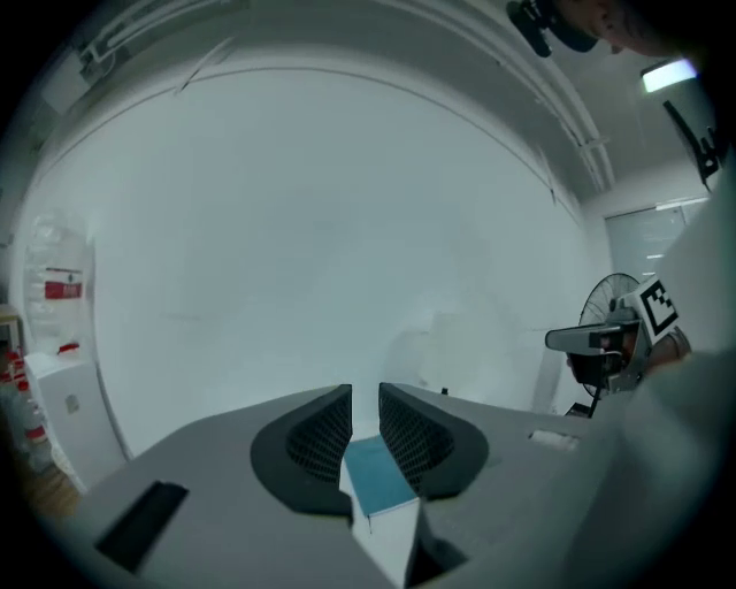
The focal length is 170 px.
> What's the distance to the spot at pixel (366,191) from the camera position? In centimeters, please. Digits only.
49.1
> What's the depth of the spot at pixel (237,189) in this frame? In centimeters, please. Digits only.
39.6
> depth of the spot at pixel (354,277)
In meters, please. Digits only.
0.477
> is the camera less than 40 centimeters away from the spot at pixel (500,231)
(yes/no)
No.
